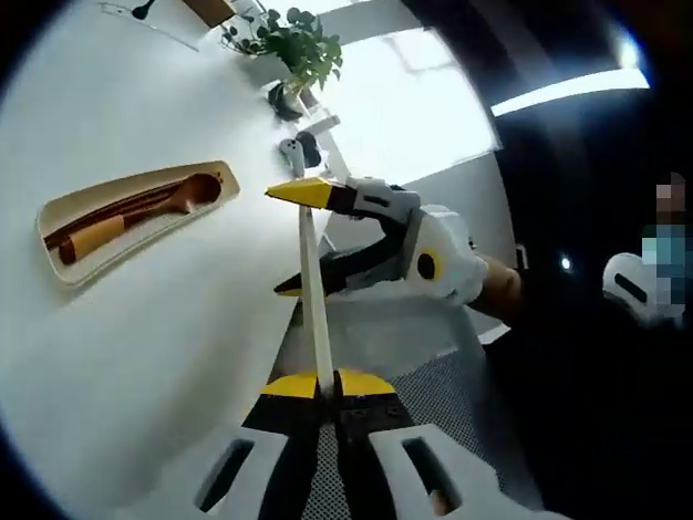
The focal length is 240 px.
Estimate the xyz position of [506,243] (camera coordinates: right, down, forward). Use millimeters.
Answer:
(2198, -225, 2661)

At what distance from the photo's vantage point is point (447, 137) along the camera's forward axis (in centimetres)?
224.9

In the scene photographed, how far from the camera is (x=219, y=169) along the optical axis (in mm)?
234

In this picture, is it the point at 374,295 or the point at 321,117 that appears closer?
the point at 374,295

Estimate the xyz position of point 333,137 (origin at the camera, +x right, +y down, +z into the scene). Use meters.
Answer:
(-0.126, -1.318, 2.281)

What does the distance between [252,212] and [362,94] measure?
2499mm

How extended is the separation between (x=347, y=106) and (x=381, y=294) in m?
2.489

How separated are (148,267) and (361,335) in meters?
0.259

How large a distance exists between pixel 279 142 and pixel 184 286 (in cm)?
61.0

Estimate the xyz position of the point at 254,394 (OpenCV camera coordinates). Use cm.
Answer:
(-8.8, 12.9, 18.5)

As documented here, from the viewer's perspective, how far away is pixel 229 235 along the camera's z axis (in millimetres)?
253

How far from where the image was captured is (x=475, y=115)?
2099 millimetres

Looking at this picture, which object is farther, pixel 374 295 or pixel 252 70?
pixel 252 70

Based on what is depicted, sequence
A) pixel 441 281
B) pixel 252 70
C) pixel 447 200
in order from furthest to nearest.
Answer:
pixel 447 200
pixel 252 70
pixel 441 281

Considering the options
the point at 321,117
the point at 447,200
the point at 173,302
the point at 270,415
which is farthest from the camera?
the point at 447,200

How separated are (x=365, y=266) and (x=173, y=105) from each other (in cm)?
32.3

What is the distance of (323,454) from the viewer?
0.519 ft

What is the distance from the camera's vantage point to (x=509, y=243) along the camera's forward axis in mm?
2660

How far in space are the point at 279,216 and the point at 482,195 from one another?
9.216ft

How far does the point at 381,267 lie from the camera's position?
23.2 cm

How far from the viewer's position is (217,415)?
0.437ft

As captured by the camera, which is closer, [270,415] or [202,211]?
[270,415]

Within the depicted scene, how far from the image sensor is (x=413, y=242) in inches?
8.41
